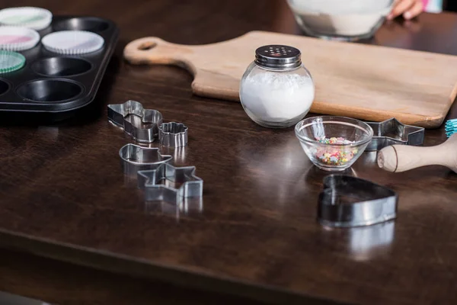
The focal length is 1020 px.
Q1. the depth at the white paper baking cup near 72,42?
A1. 1319mm from the camera.

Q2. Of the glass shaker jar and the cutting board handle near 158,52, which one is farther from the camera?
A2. My answer is the cutting board handle.

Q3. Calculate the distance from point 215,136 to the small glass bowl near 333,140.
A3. ~140mm

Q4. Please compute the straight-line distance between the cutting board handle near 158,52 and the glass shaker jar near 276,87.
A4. Estimated: 286mm.

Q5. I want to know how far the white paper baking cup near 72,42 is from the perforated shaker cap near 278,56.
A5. It's about 343mm.

